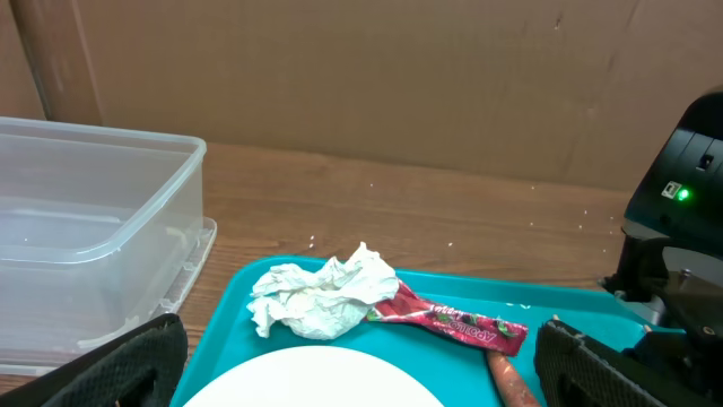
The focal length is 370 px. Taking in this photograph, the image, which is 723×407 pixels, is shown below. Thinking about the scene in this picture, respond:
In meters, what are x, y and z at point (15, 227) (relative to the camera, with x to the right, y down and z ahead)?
(-0.352, 0.023, 0.368)

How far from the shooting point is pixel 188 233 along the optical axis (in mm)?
341

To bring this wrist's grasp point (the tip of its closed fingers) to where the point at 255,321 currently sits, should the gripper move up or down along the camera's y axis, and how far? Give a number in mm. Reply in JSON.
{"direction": "down", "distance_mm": 53}

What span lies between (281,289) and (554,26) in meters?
0.512

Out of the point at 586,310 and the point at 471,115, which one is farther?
the point at 471,115

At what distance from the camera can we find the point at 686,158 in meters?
0.154

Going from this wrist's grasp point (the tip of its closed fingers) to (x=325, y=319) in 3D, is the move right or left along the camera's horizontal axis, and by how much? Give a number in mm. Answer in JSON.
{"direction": "left", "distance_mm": 27}

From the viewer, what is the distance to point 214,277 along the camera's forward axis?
1.119ft

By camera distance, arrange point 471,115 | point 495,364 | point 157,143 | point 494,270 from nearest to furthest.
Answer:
point 495,364 < point 157,143 < point 494,270 < point 471,115

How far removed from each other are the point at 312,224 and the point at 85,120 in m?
0.470

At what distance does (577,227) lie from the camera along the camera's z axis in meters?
0.505

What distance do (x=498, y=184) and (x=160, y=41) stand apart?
1.852 ft

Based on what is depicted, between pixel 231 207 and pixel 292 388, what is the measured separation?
10.32 inches

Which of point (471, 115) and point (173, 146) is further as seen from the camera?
point (471, 115)

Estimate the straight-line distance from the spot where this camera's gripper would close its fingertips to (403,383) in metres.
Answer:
0.171

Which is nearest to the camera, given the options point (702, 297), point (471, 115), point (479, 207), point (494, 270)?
point (702, 297)

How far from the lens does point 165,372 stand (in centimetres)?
8.5

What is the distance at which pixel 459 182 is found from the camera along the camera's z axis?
0.583 m

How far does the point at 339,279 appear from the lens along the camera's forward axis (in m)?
0.280

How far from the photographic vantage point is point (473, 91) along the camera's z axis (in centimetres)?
55.9

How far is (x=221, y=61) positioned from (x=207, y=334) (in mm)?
435

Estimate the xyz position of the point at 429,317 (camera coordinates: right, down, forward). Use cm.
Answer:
(5.3, 9.0, 29.3)

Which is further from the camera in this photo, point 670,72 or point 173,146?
point 670,72

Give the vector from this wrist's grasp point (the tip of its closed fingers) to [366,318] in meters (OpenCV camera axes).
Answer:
(0.004, 0.062, 0.214)

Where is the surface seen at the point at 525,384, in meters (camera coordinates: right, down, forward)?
(0.115, 0.128, 0.258)

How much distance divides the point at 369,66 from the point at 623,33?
1.184 feet

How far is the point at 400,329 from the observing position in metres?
0.309
